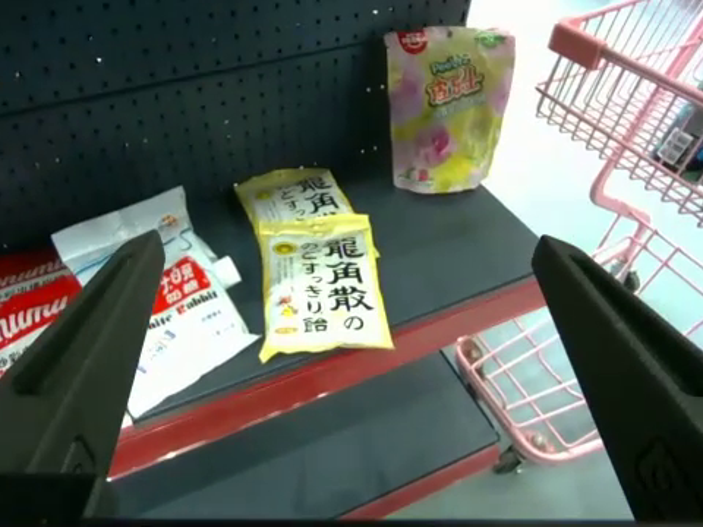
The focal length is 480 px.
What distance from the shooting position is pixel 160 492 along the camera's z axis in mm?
731

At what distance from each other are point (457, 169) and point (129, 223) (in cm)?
41.2

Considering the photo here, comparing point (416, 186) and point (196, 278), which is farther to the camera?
point (416, 186)

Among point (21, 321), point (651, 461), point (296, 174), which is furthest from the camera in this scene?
point (296, 174)

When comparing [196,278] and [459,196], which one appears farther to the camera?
[459,196]

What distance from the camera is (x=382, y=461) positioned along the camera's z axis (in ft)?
2.62

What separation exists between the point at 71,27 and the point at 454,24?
454 mm

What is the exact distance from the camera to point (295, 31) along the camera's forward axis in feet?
1.79

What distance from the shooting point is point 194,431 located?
0.44m

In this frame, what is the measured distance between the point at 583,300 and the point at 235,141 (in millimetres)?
556

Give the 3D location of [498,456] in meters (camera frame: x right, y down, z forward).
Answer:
(0.255, 0.338, 0.856)

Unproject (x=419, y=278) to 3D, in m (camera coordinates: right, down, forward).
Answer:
(0.076, 0.018, 0.560)

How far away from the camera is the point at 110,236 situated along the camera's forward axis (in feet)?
1.63

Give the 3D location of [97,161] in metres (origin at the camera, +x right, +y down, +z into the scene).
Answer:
(-0.294, -0.118, 0.534)

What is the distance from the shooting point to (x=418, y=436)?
83.0cm

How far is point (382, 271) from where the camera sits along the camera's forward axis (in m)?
0.56

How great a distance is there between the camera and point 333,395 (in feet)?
2.82

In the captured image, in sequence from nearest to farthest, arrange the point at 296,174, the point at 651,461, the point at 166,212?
the point at 651,461 → the point at 166,212 → the point at 296,174

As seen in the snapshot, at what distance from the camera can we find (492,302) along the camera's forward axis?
1.832ft

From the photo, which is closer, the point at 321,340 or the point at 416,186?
the point at 321,340

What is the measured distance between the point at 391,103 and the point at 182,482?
25.69 inches

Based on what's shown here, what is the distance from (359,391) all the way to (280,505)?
0.773 ft

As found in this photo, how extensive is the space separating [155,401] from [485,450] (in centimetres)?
60.7
